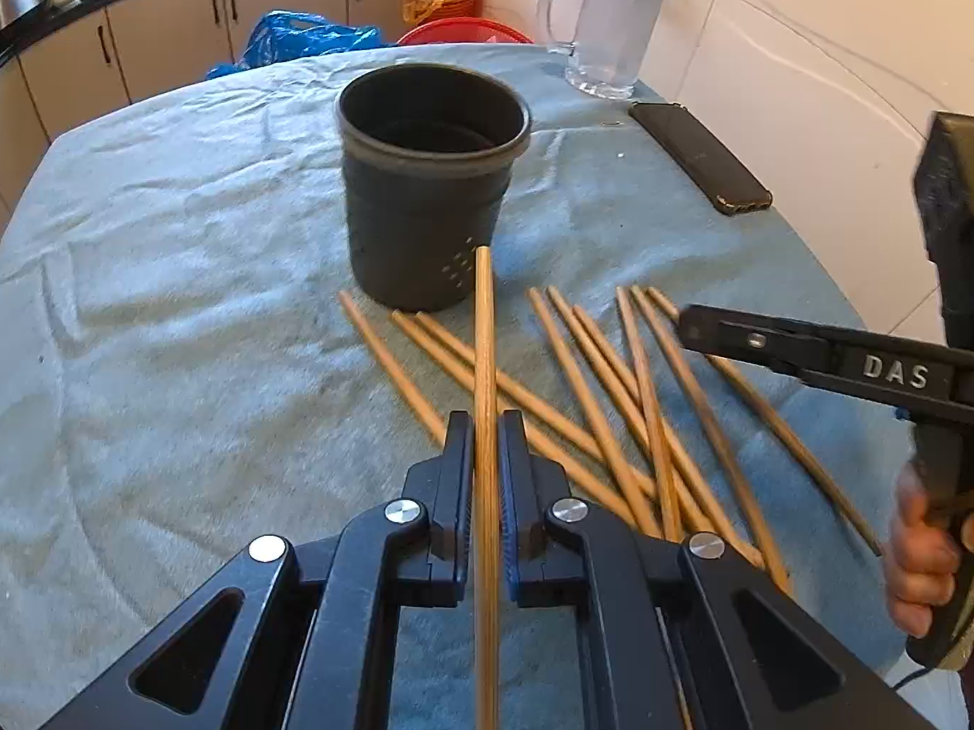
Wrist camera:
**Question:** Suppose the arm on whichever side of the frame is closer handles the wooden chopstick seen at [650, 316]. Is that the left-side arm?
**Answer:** No

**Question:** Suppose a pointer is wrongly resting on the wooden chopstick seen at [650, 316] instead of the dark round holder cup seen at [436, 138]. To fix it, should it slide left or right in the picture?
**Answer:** Left

